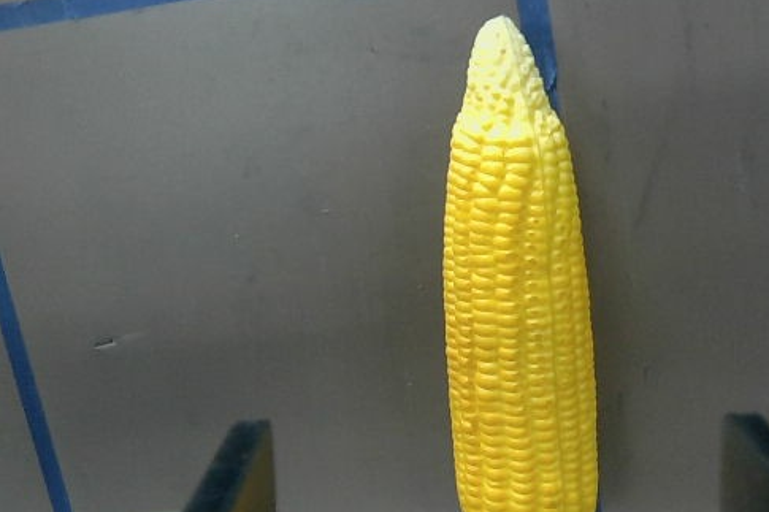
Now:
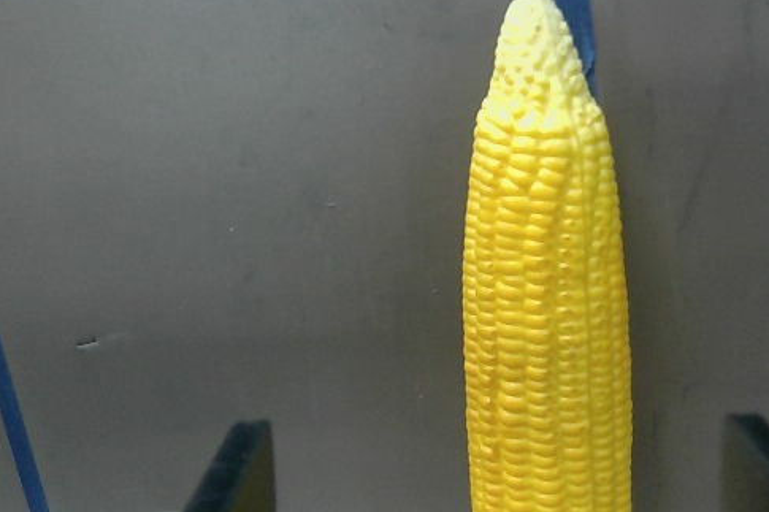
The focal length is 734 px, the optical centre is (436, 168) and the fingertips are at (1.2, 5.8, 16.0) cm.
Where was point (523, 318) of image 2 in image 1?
[495, 305]
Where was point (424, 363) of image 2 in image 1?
[411, 353]
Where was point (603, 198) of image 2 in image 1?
[563, 199]
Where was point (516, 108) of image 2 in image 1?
[485, 121]
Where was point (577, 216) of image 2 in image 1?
[540, 214]
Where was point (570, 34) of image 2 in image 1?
[531, 55]
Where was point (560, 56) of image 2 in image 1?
[523, 75]
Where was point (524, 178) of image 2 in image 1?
[493, 182]
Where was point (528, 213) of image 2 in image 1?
[498, 212]
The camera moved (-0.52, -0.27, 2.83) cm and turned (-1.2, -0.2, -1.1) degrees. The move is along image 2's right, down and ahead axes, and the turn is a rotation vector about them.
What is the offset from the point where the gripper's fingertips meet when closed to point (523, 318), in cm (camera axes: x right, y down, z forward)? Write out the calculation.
Match in image 1: (495, 305)
Lens distortion: small
Without the rotation = (495, 305) rotated by (1.2, 0.2, 1.1) degrees = (495, 290)
Disparity in x = 495 - 523 = -28 px
Pixels from centre = 495 - 436 = 59 px
Depth = (focal length * move right - pixels from centre * move ahead) / disparity = (734 * (-0.52) - 59 * 2.83) / (-28) = (-381.68 - 166.97) / (-28) = -548.65 / (-28) = 19.6 cm
Right of the camera = (x - centre x) * depth / focal length = (523 - 436) * 19.6 / 734 = 2.3 cm
Down from the camera = (y - centre y) * depth / focal length = (318 - 168) * 19.6 / 734 = 4.0 cm
Offset = (right, down, depth) - fingertips = (2.3, 4.0, 19.6) - (1.2, 5.8, 16.0) = (1.1, -1.8, 3.6) cm
Is that point where the fingertips would close? no
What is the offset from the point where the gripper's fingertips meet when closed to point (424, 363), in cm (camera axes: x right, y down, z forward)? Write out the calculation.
Match in image 1: (411, 353)
Lens distortion: small
Without the rotation = (411, 353) rotated by (1.2, 0.2, 1.1) degrees = (410, 336)
Disparity in y = 336 - 363 = -27 px
Pixels from centre = 336 - 168 = 168 px
Depth = (focal length * move down - pixels from centre * move ahead) / disparity = (734 * (-0.27) - 168 * 2.83) / (-27) = (-198.18 - 475.44) / (-27) = -673.62 / (-27) = 24.9 cm
Right of the camera = (x - centre x) * depth / focal length = (424 - 436) * 24.9 / 734 = -0.4 cm
Down from the camera = (y - centre y) * depth / focal length = (363 - 168) * 24.9 / 734 = 6.6 cm
Offset = (right, down, depth) - fingertips = (-0.4, 6.6, 24.9) - (1.2, 5.8, 16.0) = (-1.6, 0.8, 8.9) cm
Is that point where the fingertips would close? no
